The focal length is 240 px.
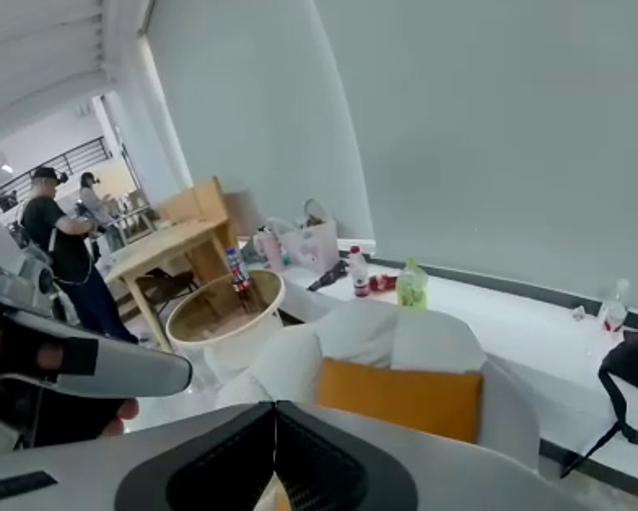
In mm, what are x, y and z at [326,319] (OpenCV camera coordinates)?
(25, 196, 735)

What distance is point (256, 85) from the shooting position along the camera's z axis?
3.413 ft

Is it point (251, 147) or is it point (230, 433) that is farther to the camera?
point (251, 147)

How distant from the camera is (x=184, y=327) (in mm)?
1113

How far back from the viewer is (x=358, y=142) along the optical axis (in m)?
0.83

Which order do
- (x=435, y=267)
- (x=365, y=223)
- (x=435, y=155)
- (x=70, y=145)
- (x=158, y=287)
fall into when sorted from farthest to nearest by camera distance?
(x=70, y=145), (x=158, y=287), (x=365, y=223), (x=435, y=267), (x=435, y=155)

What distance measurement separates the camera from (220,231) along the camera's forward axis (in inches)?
58.40

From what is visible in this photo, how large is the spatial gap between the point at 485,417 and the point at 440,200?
59.0cm

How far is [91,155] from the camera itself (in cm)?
488.5

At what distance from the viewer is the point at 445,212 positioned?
73.6 centimetres

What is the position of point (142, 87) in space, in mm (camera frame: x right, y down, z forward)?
(-1455, -1515, 1598)

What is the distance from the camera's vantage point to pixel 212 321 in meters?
1.37

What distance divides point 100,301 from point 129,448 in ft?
6.13

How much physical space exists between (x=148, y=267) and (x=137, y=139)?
207.2cm

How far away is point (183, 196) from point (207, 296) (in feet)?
3.38

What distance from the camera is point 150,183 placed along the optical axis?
2614 millimetres

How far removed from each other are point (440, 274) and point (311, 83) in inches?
34.64

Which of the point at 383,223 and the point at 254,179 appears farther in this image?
the point at 254,179

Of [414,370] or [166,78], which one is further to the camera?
[166,78]

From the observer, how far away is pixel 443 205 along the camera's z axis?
733 millimetres

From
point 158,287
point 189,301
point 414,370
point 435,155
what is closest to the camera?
point 414,370

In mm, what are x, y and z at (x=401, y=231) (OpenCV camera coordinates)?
(295, -86, 880)

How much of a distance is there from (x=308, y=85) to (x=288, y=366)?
1.02 meters
